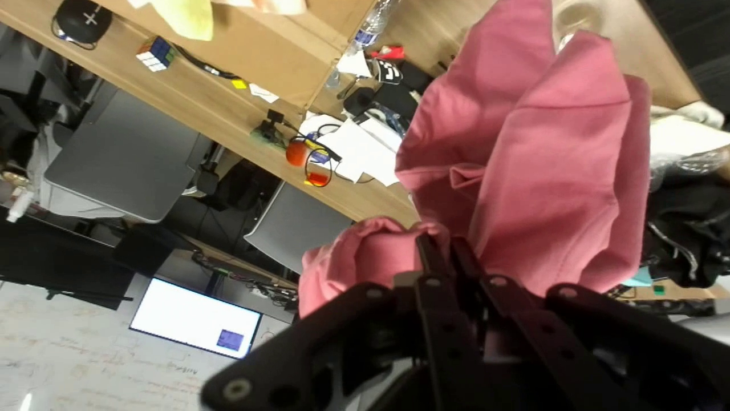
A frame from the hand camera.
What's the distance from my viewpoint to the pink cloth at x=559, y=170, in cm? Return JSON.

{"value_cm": 15.5}

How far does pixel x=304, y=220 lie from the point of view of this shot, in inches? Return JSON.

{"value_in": 70.2}

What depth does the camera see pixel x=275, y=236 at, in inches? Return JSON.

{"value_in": 66.9}

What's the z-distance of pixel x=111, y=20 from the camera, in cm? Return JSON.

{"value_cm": 106.5}

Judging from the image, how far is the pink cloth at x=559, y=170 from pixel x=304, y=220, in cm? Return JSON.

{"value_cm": 166.2}

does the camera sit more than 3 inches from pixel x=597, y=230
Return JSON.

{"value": true}

